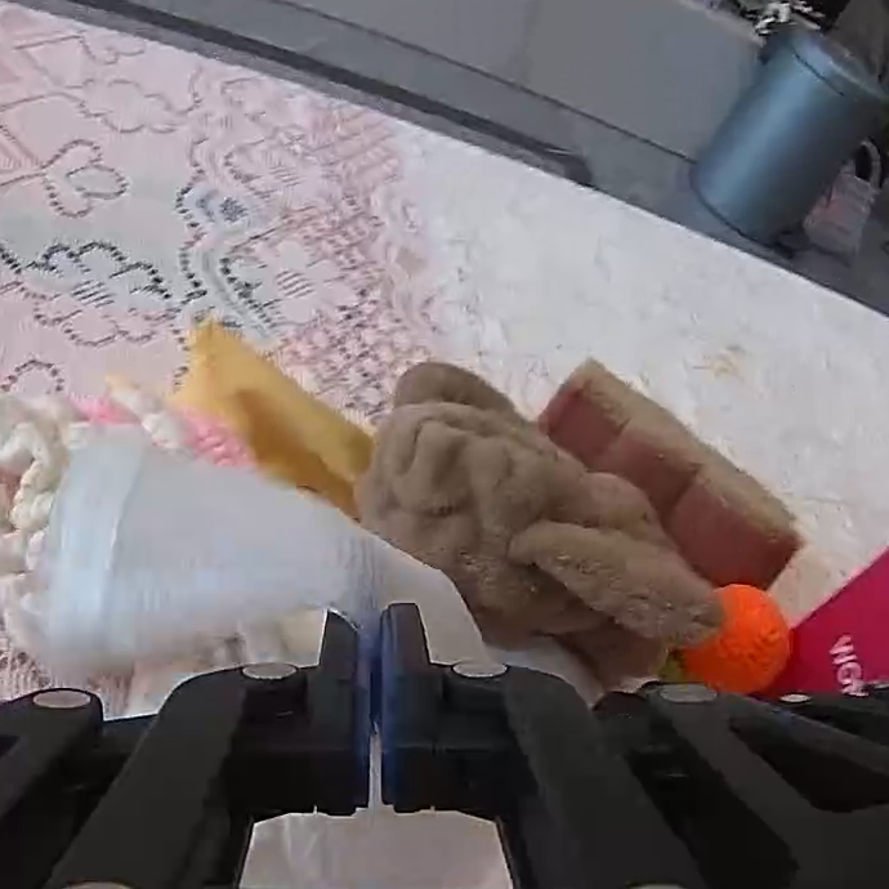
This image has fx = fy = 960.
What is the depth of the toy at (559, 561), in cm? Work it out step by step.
Real size ≈ 10.9 cm
Opposite edges: (377, 434), (682, 647)
Size in pixels = √((682 − 377)² + (647 − 434)²) = 372 px
Distance = focal length × real size / size in pixels = 960 × 10.9 / 372 = 28.1 cm
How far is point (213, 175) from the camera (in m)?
0.434
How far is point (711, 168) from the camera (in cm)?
176.9
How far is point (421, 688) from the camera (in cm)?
10.7
